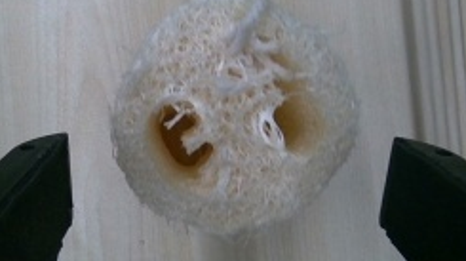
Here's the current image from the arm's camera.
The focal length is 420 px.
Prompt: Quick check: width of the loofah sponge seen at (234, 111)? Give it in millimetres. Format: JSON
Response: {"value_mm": 59}

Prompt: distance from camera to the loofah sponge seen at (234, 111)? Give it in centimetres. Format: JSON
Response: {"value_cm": 10.3}

